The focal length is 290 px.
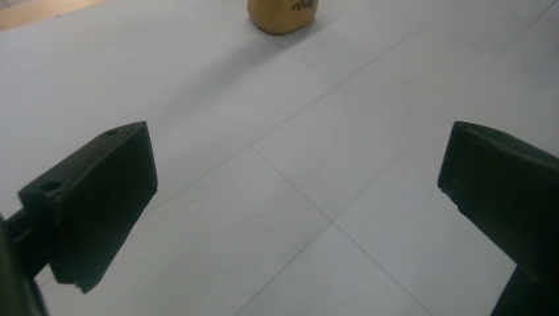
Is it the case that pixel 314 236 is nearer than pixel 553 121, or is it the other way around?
pixel 314 236

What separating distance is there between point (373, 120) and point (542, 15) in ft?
1.153

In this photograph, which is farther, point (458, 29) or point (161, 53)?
point (458, 29)

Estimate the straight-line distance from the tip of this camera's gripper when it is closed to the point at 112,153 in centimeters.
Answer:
6.0

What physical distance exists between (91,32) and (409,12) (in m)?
0.399

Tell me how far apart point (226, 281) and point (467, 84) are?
0.311 m

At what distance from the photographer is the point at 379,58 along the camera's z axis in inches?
12.74

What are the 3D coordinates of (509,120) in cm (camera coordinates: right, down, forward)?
(22.7, -3.7, 28.0)

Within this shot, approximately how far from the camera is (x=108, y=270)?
0.180 metres

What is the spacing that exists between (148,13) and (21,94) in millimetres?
167

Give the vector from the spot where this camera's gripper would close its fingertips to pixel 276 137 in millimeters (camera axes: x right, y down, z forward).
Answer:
(-8, -13, 144)

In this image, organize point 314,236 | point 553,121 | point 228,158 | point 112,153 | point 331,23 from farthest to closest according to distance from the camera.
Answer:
point 331,23, point 553,121, point 228,158, point 314,236, point 112,153

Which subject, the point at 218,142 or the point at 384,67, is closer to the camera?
the point at 218,142

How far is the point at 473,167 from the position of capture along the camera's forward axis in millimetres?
76

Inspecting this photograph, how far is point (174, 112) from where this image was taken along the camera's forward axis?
26.1 centimetres

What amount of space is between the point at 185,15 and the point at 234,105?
6.69 inches

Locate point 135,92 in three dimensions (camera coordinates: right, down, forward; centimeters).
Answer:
(-13.8, -6.3, 27.3)

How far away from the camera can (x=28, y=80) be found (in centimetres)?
27.3

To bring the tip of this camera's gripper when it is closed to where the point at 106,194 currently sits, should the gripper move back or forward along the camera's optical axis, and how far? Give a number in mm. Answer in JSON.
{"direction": "back", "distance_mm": 42}

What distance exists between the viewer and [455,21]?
14.93 inches

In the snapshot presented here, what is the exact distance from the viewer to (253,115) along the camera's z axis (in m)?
0.265

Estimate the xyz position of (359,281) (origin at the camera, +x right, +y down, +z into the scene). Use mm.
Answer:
(52, 80, 186)

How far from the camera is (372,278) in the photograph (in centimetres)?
18.8

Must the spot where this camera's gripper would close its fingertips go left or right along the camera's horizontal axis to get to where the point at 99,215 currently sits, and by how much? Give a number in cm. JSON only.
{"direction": "left", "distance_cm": 4.5}

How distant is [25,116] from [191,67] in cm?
15.1

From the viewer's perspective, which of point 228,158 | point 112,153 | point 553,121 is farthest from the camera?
point 553,121

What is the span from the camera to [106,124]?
248mm
